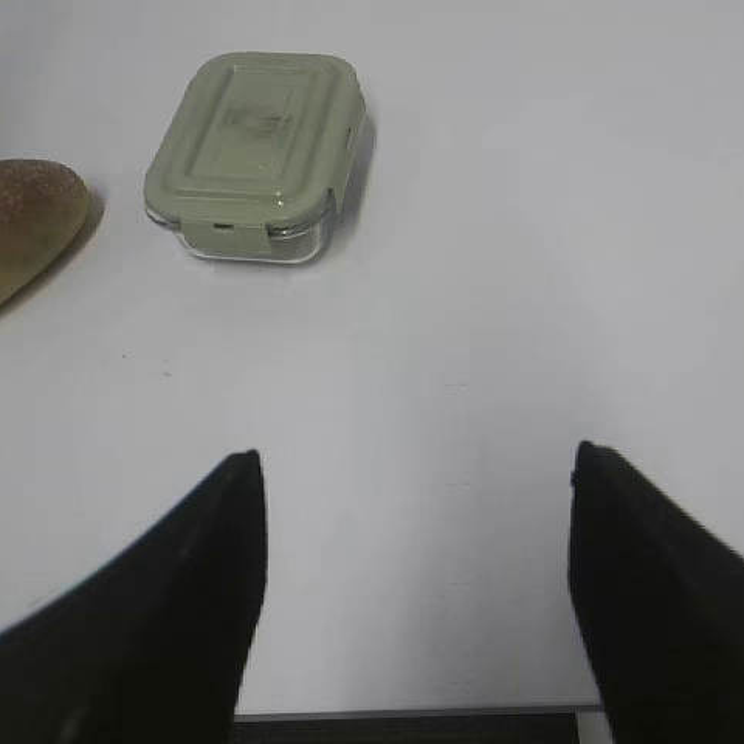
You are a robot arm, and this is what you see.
- approach-axis distance from fingertips to the lunch box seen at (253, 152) (millimeters): 325
- required lateral move for the lunch box: left
